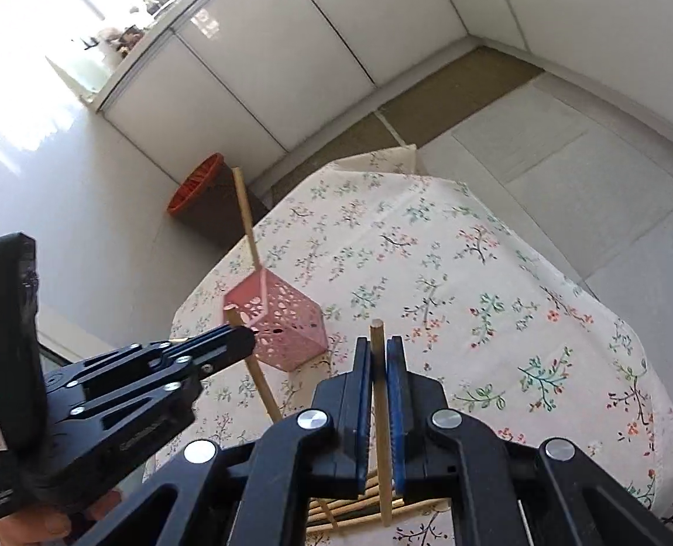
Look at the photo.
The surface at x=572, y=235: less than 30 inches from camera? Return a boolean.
True
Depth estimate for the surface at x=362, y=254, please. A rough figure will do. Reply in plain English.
Its depth is about 18 inches.
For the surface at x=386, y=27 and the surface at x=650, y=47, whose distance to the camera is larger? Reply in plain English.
The surface at x=386, y=27 is the farther one.
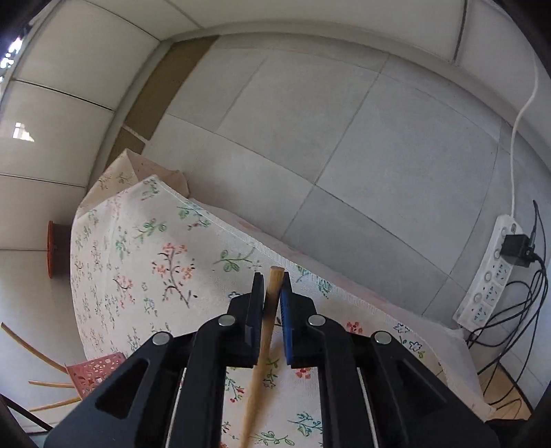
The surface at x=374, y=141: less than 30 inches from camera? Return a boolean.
True
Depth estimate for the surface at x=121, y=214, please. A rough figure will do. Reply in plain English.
Its depth is about 8 inches.
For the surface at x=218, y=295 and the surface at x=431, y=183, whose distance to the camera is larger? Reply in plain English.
The surface at x=431, y=183 is the farther one.
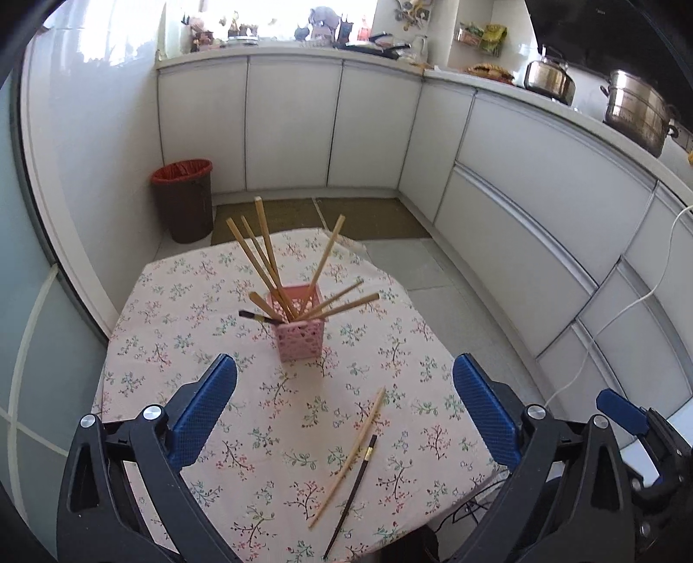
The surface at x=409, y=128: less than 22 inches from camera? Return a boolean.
False
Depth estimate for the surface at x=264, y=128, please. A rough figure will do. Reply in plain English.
Its depth is about 39 inches.
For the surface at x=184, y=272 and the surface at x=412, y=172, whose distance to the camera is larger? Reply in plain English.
The surface at x=412, y=172 is the farther one.
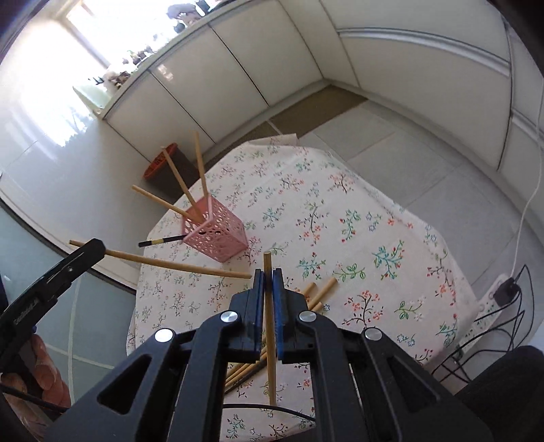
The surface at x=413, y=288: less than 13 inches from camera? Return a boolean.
True
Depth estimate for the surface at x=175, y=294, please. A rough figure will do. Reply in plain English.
Its depth is about 16 inches.
